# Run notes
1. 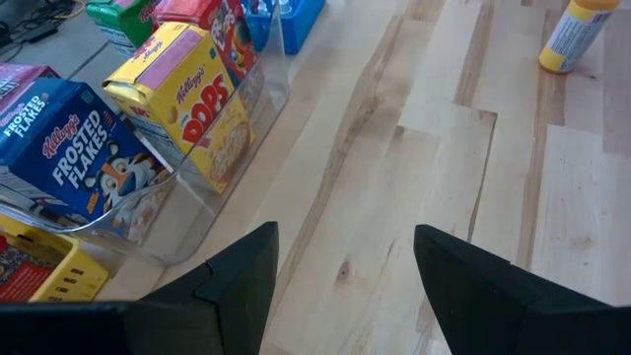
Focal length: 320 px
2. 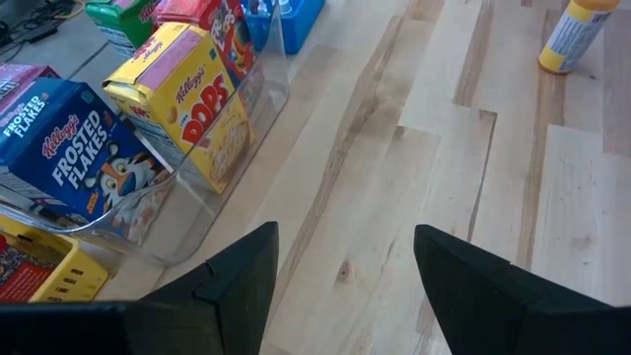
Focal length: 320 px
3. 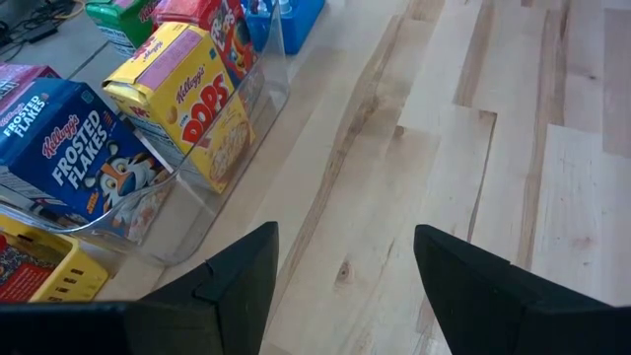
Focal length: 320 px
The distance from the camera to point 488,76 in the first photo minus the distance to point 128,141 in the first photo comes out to 0.09 meters.
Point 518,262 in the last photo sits 0.24 meters from the camera.
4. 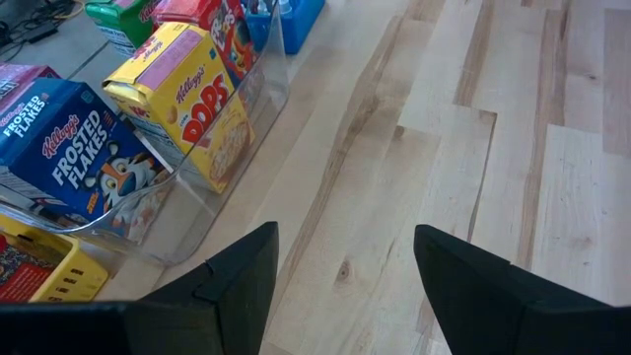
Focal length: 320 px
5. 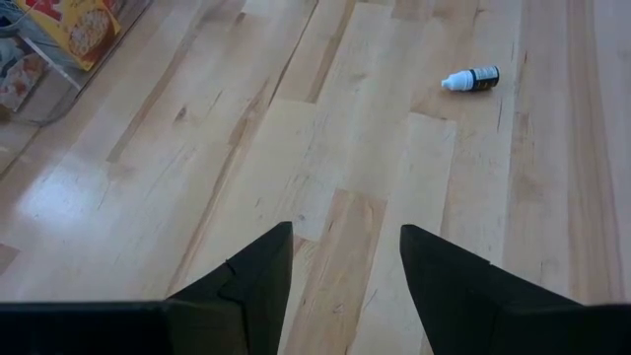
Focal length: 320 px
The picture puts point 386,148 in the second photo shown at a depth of 0.30 meters.
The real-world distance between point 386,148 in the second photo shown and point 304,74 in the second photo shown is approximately 0.14 meters.
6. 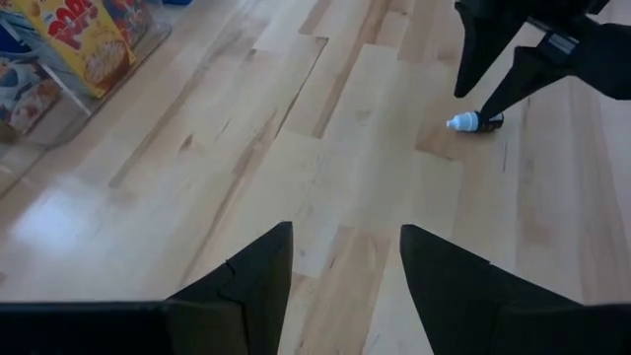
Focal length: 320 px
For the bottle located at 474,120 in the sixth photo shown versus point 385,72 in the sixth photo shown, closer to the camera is the bottle located at 474,120 in the sixth photo shown.
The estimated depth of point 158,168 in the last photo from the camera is 0.31 meters.
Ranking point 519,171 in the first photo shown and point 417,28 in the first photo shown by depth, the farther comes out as point 417,28 in the first photo shown.
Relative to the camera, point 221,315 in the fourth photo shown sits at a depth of 0.06 meters.
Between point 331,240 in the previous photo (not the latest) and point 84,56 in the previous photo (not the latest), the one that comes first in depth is point 331,240 in the previous photo (not the latest).
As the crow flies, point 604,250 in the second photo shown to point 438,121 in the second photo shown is 0.16 meters.
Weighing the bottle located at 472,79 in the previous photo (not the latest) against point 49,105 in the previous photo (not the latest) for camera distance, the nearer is the bottle located at 472,79 in the previous photo (not the latest).
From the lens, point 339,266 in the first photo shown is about 0.25 meters away.
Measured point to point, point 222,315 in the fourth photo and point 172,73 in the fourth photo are 0.19 meters apart.
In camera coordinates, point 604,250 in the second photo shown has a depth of 0.23 meters.
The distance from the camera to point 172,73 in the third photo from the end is 0.21 meters.
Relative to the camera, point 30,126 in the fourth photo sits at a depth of 0.19 meters.
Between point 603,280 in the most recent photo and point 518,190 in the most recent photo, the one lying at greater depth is point 518,190 in the most recent photo.
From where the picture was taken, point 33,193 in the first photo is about 0.20 meters away.
